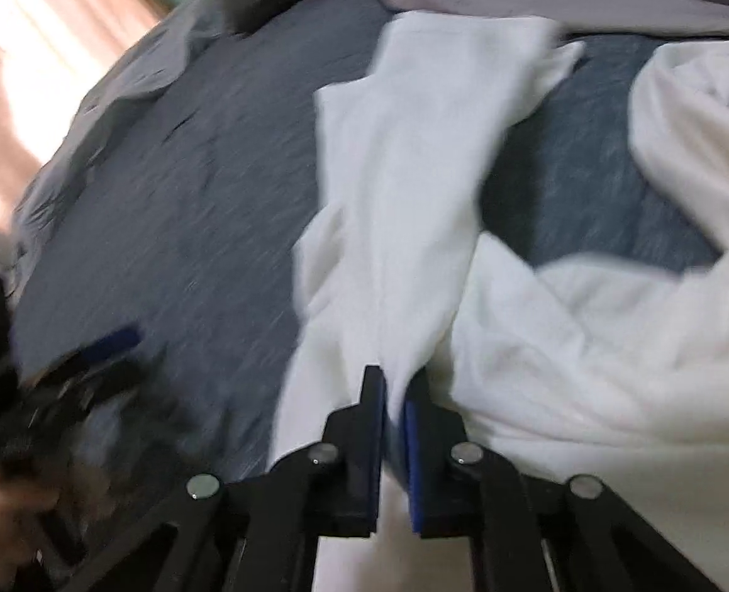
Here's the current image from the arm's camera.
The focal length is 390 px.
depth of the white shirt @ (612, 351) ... 11 centimetres
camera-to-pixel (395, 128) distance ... 19 centimetres
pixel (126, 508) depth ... 22 centimetres
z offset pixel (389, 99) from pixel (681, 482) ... 12 centimetres
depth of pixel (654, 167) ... 13 centimetres
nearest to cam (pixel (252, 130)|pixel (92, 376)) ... Pixel (92, 376)
